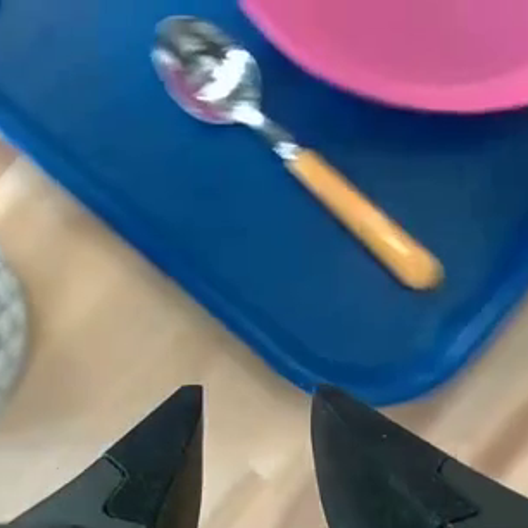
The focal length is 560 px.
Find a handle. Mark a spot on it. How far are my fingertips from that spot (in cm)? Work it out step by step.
Where the fingertips would meet: pixel (264, 413), depth ~ 11.0 cm
Handle: pixel (399, 251), depth ~ 28.9 cm
Forward = object depth - fingertip depth = 28.9 - 11.0 = 17.9 cm
Right of the fingertips ~ 8.7 cm
Down from the fingertips ~ -5.3 cm
Straight-line distance = sqrt(forward**2 + right**2 + down**2) = sqrt(17.9**2 + 8.7**2 + (-5.3)**2) = 20.6 cm
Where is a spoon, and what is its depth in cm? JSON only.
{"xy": [206, 68], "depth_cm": 29.3}
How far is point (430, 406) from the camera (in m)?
0.294
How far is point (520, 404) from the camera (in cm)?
29.1
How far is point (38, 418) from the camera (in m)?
0.304
